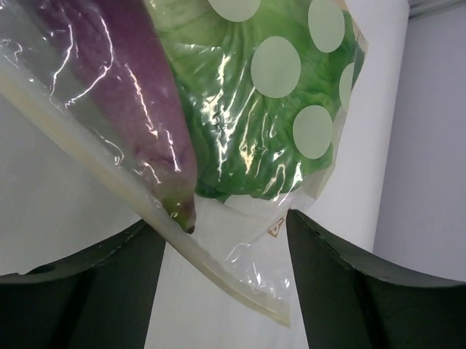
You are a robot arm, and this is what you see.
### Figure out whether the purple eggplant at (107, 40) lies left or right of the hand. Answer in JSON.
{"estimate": "left"}

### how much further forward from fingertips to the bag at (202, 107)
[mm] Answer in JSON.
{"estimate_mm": 28}

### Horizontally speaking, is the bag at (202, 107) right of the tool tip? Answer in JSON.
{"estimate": false}

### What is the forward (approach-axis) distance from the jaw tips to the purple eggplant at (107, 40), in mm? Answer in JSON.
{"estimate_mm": 27}

